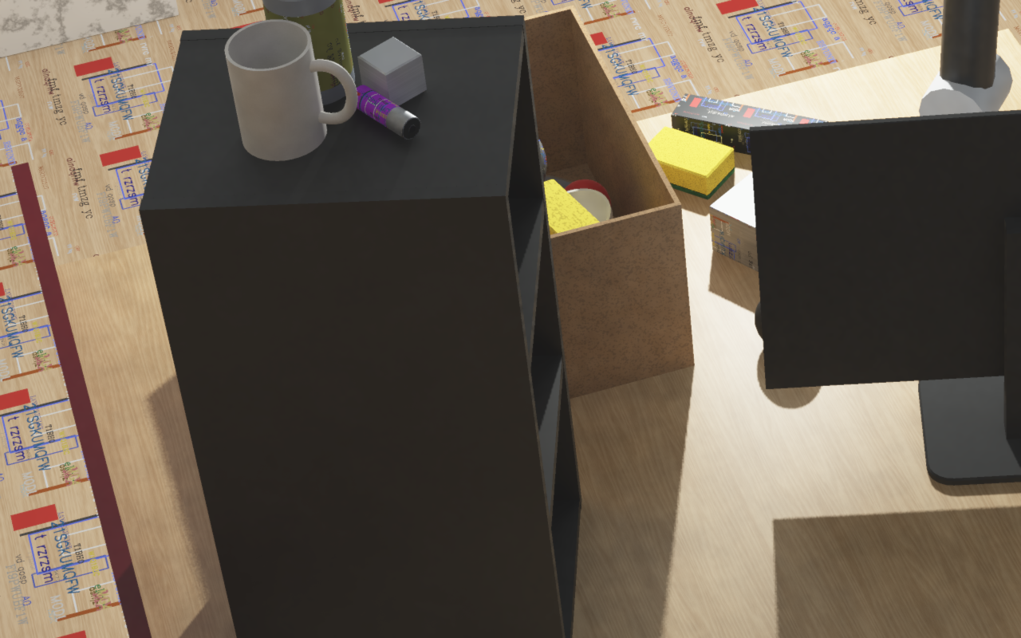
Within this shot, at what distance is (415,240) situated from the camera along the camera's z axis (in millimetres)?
2628

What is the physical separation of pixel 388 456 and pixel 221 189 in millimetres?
313

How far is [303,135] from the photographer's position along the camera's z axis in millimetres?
2649

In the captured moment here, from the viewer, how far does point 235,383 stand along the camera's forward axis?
2.75 m

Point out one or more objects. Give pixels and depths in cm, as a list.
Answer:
- battery (387, 112): 266.2 cm
- mug (281, 89): 261.1 cm

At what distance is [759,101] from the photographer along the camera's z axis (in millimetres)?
3651

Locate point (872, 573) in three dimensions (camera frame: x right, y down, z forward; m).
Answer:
(0.354, 0.250, 3.057)

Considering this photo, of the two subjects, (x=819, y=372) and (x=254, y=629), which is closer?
(x=254, y=629)

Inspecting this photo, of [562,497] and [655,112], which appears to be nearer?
[562,497]

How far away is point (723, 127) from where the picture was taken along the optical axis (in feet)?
11.70

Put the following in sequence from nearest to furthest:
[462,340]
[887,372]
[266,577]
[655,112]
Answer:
[462,340] → [266,577] → [887,372] → [655,112]

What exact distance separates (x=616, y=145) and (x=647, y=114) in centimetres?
143.3

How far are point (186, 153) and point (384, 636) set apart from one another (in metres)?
0.54

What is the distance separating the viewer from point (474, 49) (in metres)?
2.75

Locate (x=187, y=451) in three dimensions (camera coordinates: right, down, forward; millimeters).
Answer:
(-340, 140, 3291)

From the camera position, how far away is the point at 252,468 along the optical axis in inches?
110.88

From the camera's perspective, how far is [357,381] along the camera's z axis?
2.74 meters

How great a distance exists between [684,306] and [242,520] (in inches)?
24.26
